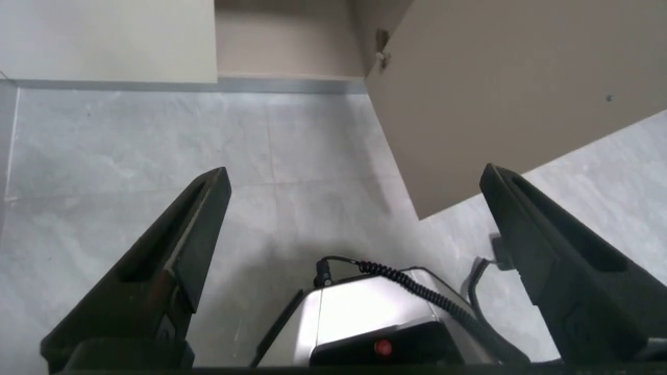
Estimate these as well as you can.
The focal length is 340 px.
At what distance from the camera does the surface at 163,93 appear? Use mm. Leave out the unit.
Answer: 863
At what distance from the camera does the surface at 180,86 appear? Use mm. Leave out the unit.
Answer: 863
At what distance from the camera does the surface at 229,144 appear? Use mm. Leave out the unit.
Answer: 877
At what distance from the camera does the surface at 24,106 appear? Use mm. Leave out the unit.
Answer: 752
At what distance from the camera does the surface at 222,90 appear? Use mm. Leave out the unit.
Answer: 904
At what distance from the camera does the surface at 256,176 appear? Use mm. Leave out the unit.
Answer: 873
